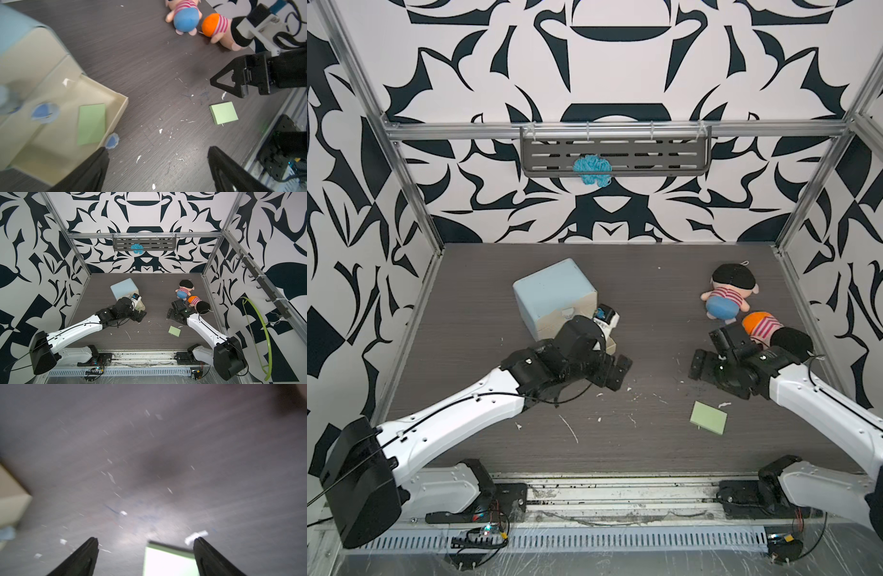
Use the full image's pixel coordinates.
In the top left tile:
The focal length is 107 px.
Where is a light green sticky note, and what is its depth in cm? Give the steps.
Position in the image: (91, 124)
Endpoints: (78, 124), (105, 124)
Size in the image = 105 - 78 = 27 px
Real size ≈ 5.9 cm
Distance from the camera = focal length * real size / size in the image = 107 * 5.9 / 27 = 23.4 cm
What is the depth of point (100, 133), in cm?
23.1
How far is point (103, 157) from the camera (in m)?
0.090
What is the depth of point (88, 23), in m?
0.339
